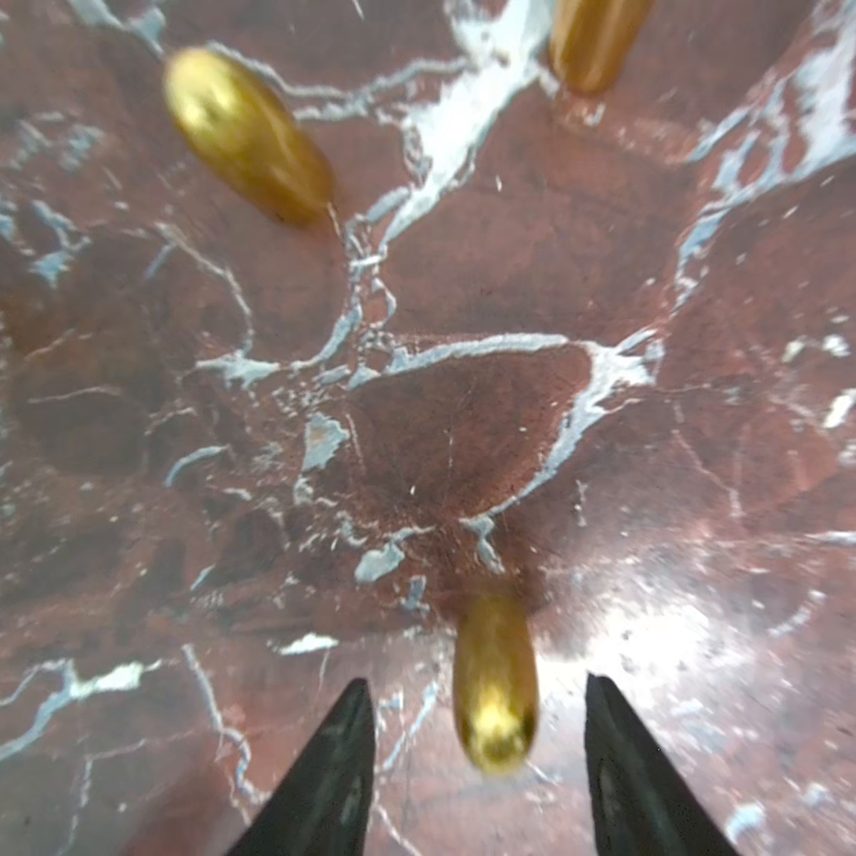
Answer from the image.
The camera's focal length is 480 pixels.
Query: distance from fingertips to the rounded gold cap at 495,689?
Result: The rounded gold cap at 495,689 lies roughly 6 mm from the fingertips.
